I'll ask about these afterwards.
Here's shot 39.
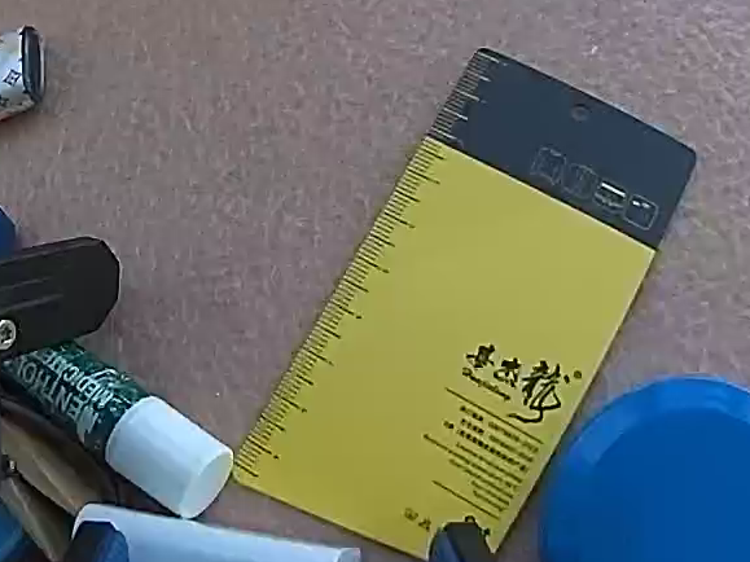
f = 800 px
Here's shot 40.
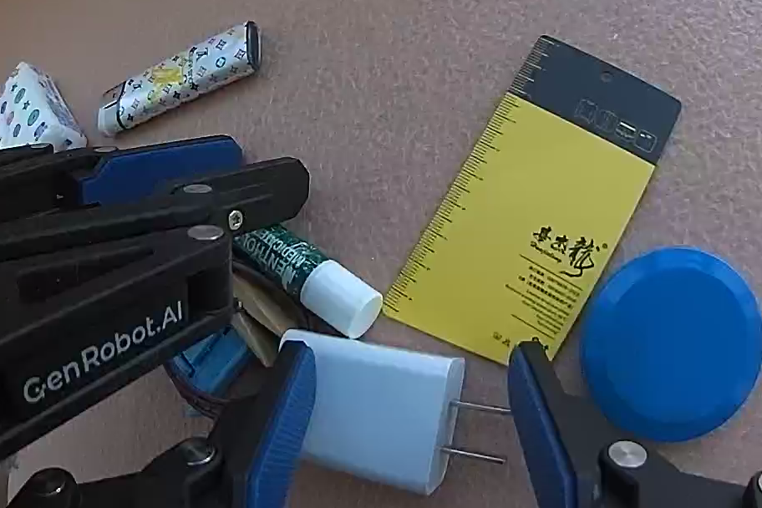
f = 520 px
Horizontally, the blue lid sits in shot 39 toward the right.
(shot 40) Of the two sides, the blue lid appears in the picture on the right.
